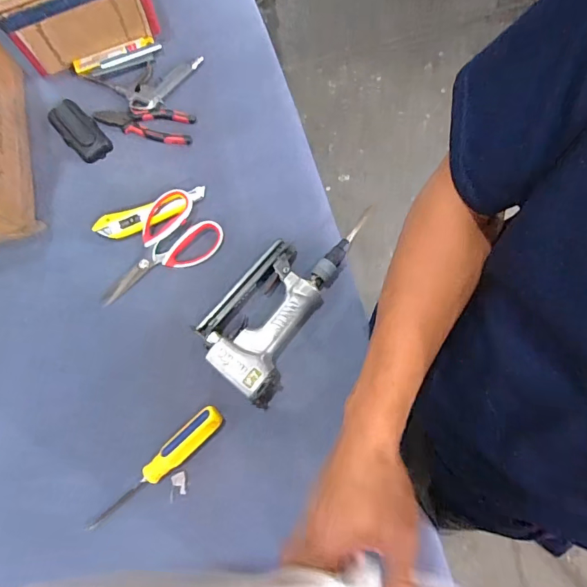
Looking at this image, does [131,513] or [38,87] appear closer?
[131,513]

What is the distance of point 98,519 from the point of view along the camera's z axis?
543mm

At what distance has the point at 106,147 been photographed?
2.068 feet

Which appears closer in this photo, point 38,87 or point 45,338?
point 45,338

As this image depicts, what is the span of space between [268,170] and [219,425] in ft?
1.26

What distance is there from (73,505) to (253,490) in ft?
0.73

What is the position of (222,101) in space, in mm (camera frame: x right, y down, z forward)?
(-115, -312, 675)

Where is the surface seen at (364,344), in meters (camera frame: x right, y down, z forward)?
(0.100, 0.070, 0.615)

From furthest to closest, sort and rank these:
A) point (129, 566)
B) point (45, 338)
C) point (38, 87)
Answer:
point (38, 87)
point (45, 338)
point (129, 566)

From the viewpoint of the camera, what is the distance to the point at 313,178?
0.67m

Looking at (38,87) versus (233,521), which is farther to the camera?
(38,87)

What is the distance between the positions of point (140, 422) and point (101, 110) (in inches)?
18.81

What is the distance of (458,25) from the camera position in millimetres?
1565

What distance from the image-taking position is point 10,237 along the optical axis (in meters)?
0.60

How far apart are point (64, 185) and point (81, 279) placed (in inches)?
6.13

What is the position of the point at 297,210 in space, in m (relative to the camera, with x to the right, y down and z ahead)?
(0.006, -0.128, 0.657)

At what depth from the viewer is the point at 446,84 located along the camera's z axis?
1488 mm

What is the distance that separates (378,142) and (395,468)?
1366 millimetres

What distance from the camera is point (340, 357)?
0.61 metres

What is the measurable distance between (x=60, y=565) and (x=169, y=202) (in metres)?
0.47

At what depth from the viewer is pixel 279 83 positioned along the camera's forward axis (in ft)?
2.30

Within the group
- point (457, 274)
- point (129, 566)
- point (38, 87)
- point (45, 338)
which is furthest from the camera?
point (38, 87)

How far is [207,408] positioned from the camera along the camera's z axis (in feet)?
1.84
